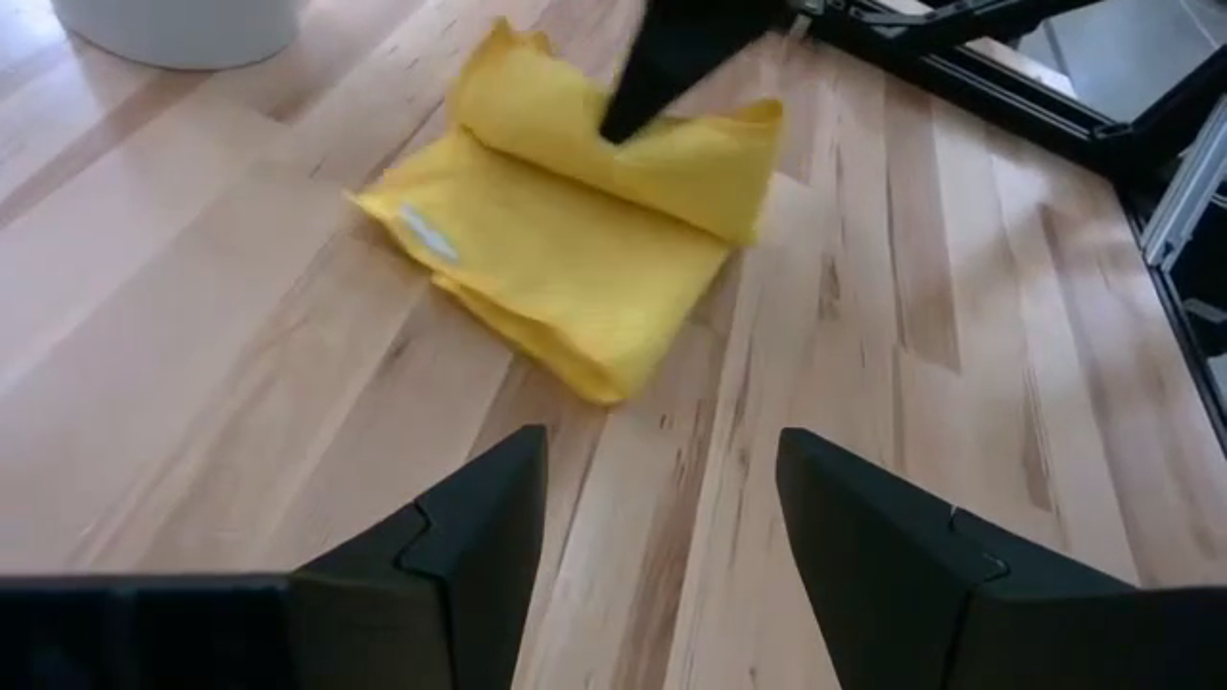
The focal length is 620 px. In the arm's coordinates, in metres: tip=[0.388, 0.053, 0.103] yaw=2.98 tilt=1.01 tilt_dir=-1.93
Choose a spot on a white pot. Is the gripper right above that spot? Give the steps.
White pot: at (185, 35)
Spot straight below the gripper: (538, 621)
Offset right in the image ≈ -0.180 m
Offset up in the image ≈ 0.222 m
Image right, in the arm's axes = (cos(yaw), sin(yaw)) = (cos(2.98), sin(2.98)) = (-0.987, 0.161)
Image up, in the arm's axes = (-sin(yaw), cos(yaw)) = (-0.161, -0.987)
Move = offset right * image right + offset up * image up = -0.180 * (-0.987, 0.161) + 0.222 * (-0.161, -0.987) = (0.142, -0.248) m
New position = tip + move = (0.388, 0.053) + (0.142, -0.248) = (0.530, -0.195) m
Distance to move = sqrt(0.142^2 + (-0.248)^2) = 0.286 m
Lined up (within 0.02 m)? 0.286 >= 0.02, so no
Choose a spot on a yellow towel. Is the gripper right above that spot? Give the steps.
Yellow towel: at (572, 230)
Spot straight below the gripper: (538, 621)
Offset right in the image ≈ 0.000 m
Offset up in the image ≈ 0.171 m
Image right, in the arm's axes = (cos(yaw), sin(yaw)) = (cos(2.98), sin(2.98)) = (-0.987, 0.161)
Image up, in the arm's axes = (-sin(yaw), cos(yaw)) = (-0.161, -0.987)
Move = offset right * image right + offset up * image up = 0.000 * (-0.987, 0.161) + 0.171 * (-0.161, -0.987) = (-0.028, -0.169) m
New position = tip + move = (0.388, 0.053) + (-0.028, -0.169) = (0.360, -0.116) m
Distance to move = sqrt((-0.028)^2 + (-0.169)^2) = 0.171 m
Lined up (within 0.02 m)? 0.171 >= 0.02, so no
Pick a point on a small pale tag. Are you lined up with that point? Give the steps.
Small pale tag: at (432, 238)
Spot straight below the gripper: (538, 621)
Offset right in the image ≈ -0.060 m
Offset up in the image ≈ 0.148 m
Image right, in the arm's axes = (cos(yaw), sin(yaw)) = (cos(2.98), sin(2.98)) = (-0.987, 0.161)
Image up, in the arm's axes = (-sin(yaw), cos(yaw)) = (-0.161, -0.987)
Move = offset right * image right + offset up * image up = -0.060 * (-0.987, 0.161) + 0.148 * (-0.161, -0.987) = (0.035, -0.156) m
New position = tip + move = (0.388, 0.053) + (0.035, -0.156) = (0.423, -0.103) m
Distance to move = sqrt(0.035^2 + (-0.156)^2) = 0.160 m
Lined up (within 0.02 m)? 0.160 >= 0.02, so no
